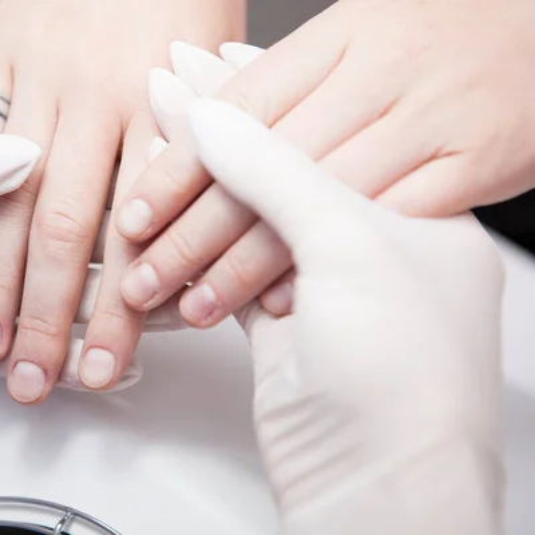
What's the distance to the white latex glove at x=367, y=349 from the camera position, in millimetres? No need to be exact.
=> 275 millimetres
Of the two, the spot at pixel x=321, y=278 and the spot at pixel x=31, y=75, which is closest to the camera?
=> The spot at pixel x=321, y=278
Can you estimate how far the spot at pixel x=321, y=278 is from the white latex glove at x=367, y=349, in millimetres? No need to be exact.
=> 22 millimetres
